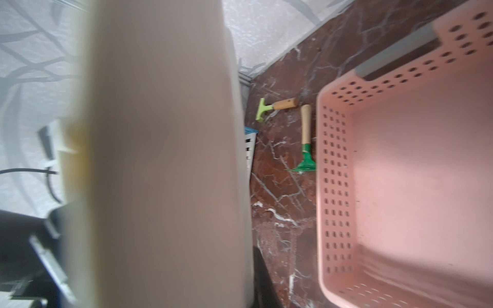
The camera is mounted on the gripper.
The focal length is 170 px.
From the camera, the spot at pixel (35, 43) is more distant than the pink perforated basket at (332, 186) by 256 millimeters.
The spot at pixel (419, 160) sits 228 millimeters from the camera.
The spot at pixel (311, 205) has a depth from the camera of 373 millimeters.
The distance from the camera to the spot at pixel (446, 193) is 203 millimeters.
Relative to the camera, the spot at pixel (48, 113) sits at a depth of 552 millimeters.
The vector from the pink perforated basket at (332, 186) to the spot at pixel (446, 193) has a length of 120 millimeters.
